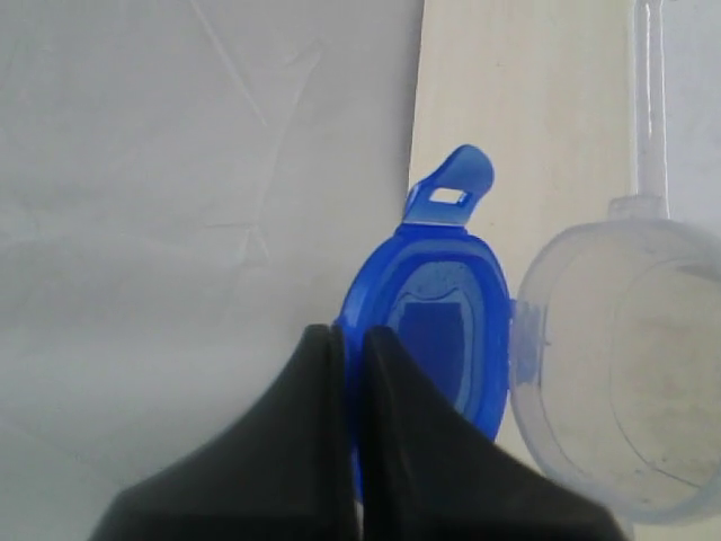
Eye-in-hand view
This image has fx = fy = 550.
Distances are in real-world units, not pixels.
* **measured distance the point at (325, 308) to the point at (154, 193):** 21.6 cm
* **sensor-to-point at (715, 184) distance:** 30.8 cm
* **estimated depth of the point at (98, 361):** 53.4 cm
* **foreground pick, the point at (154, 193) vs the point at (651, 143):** The point at (651, 143)
